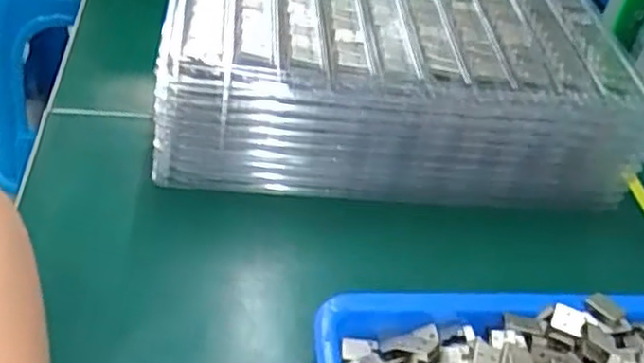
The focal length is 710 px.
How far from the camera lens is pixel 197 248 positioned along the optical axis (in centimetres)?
39.7

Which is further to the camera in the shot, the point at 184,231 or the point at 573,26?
the point at 573,26

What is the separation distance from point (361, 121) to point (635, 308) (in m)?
0.178

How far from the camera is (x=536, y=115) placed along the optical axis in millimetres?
419

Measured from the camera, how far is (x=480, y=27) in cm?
46.1

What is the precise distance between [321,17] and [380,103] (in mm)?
85

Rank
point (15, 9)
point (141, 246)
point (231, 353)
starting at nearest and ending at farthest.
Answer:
point (231, 353)
point (141, 246)
point (15, 9)

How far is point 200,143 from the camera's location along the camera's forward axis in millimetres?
409

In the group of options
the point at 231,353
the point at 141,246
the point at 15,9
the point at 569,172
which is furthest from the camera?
the point at 15,9

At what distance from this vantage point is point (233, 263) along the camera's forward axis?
39.1 centimetres

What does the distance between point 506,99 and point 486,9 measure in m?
0.099

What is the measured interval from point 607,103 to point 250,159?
0.218 meters

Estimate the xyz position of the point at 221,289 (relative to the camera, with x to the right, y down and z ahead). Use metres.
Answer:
(-0.052, 0.056, 0.373)

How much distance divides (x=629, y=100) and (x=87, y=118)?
0.340 metres

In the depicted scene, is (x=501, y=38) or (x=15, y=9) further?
(x=15, y=9)

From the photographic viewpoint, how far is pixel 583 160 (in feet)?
1.425

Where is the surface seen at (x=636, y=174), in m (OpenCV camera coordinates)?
(0.200, -0.004, 0.442)

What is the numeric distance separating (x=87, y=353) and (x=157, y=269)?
5.9cm

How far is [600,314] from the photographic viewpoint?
1.165 feet

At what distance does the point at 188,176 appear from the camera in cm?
42.3

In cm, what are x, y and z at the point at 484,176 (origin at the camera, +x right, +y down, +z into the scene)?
(10.3, -0.3, 44.5)

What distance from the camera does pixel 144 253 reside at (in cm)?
38.9
